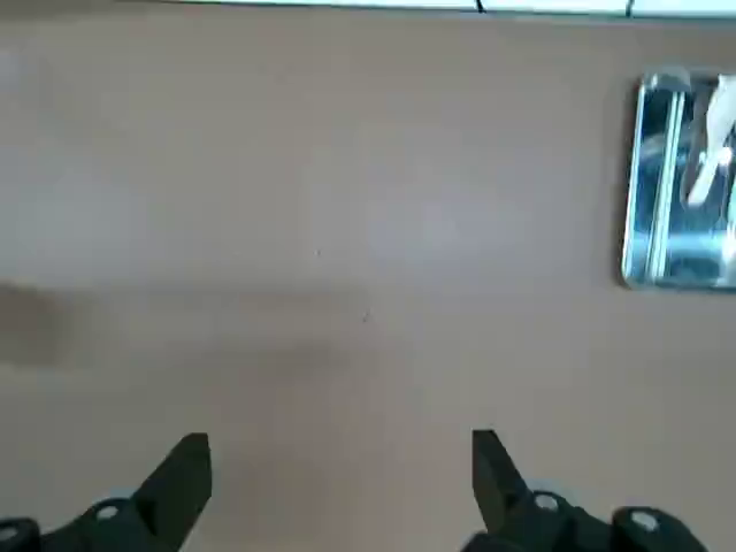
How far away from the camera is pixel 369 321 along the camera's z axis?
0.556 metres

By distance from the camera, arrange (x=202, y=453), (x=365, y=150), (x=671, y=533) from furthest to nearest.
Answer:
(x=365, y=150), (x=202, y=453), (x=671, y=533)

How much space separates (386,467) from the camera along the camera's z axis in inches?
22.18

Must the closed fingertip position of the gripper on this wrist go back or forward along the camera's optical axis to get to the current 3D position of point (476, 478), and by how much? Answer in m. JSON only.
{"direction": "back", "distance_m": 0.027}

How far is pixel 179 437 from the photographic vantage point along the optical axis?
0.565m

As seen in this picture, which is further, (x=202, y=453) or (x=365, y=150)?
(x=365, y=150)

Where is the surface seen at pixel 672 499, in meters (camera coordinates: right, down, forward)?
(0.384, 0.282, 0.561)

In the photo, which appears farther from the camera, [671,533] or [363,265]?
[363,265]

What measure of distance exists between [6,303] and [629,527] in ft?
2.289

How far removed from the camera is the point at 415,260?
553 millimetres

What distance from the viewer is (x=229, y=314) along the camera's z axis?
55.8 centimetres

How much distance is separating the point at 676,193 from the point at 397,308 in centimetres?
37.1

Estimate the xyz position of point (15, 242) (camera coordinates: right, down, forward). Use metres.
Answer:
(-0.447, -0.045, 0.557)

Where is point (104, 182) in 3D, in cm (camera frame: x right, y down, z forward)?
(-33.2, -12.0, 55.3)

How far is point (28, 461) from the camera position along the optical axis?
56.8 cm

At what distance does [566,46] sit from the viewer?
540 millimetres

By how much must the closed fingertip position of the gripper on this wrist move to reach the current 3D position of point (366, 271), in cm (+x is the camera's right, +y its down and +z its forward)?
(0.5, -6.2, 39.8)

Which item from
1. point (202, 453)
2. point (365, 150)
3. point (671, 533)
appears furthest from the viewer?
point (365, 150)

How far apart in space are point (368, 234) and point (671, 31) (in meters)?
0.441

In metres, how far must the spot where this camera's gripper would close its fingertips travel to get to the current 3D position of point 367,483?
0.459

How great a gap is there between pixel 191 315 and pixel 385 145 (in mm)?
322

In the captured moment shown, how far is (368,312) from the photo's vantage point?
1.824ft

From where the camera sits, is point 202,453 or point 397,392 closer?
point 202,453

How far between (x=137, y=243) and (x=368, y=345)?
0.317 m

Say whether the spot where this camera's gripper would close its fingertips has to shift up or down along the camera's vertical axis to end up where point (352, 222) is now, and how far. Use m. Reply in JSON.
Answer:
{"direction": "up", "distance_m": 0.123}

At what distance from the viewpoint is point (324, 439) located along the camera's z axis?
0.563 m

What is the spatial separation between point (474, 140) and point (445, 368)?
0.932 feet
